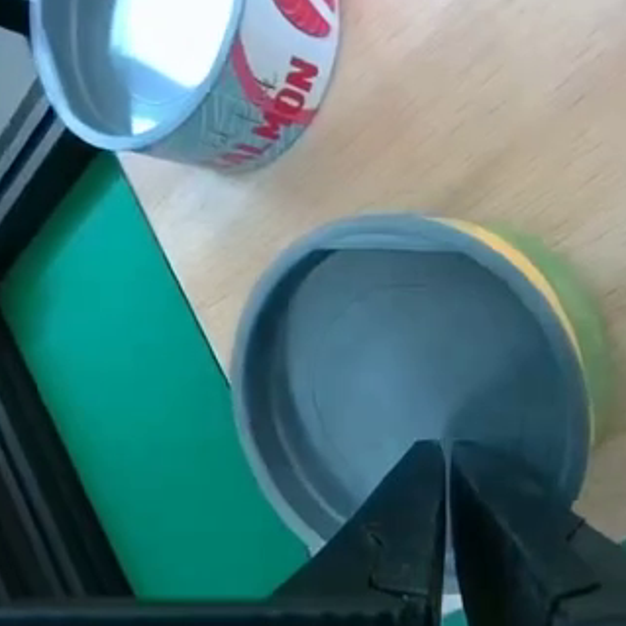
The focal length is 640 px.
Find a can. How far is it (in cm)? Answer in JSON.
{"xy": [140, 73], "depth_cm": 15.7}
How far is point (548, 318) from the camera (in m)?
0.109
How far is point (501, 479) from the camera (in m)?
0.088
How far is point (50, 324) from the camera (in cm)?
28.0
